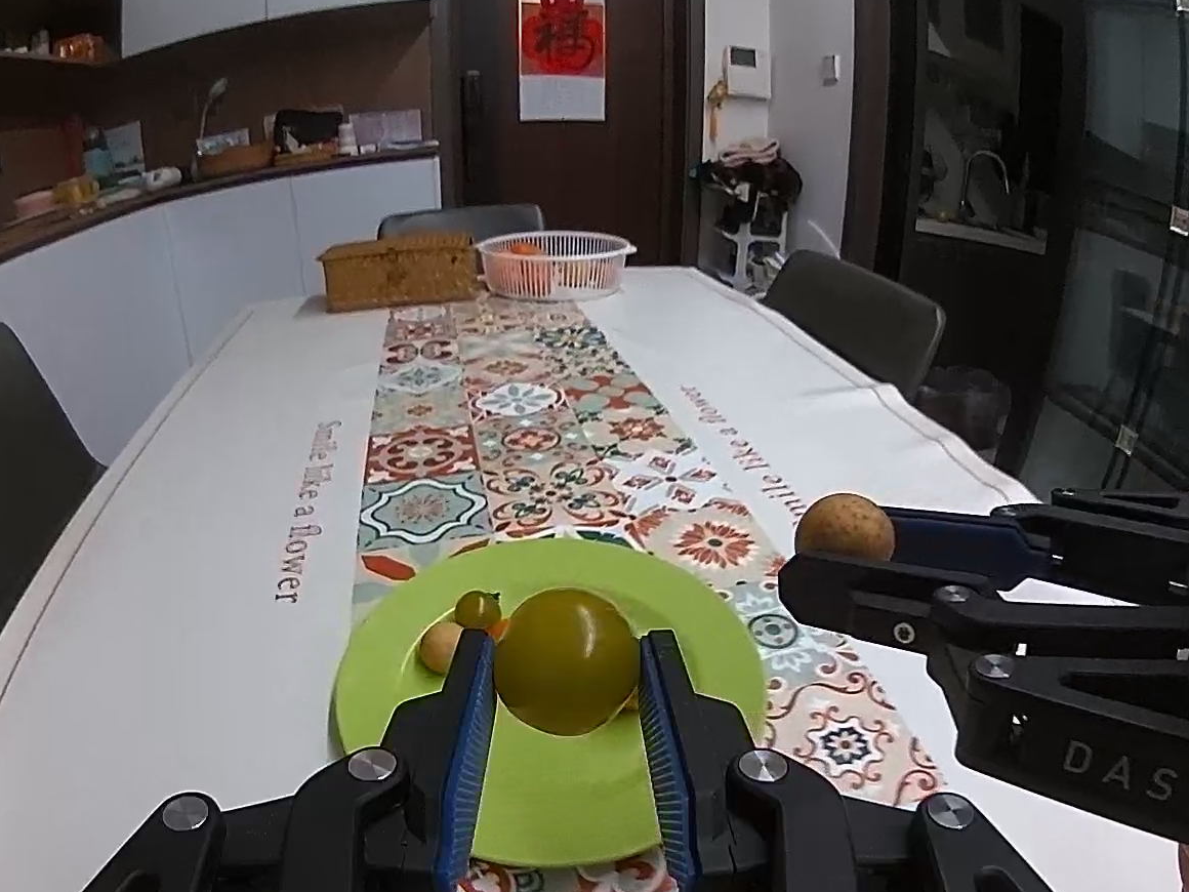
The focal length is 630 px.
How far does the camera sit from the green fruit at <564, 658>? In m, please. Answer: It's about 0.105 meters away.
gripper aperture needed for the green fruit at <564, 658>? In m, please. Answer: I'd say 0.025 meters.
farther from camera: the white basket at <575, 265> or the green plate at <559, 797>? Answer: The white basket is further away.
